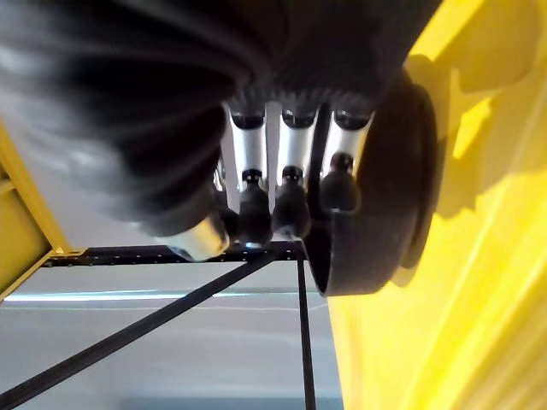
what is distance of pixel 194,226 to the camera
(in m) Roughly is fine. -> about 0.09 metres
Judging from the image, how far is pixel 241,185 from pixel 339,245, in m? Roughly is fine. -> about 0.06 metres
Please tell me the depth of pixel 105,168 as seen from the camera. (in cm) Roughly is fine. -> about 6 centimetres
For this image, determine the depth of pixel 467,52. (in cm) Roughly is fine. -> about 11 centimetres
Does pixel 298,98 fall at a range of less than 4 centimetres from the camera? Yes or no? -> no
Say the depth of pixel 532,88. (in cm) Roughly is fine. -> about 9 centimetres
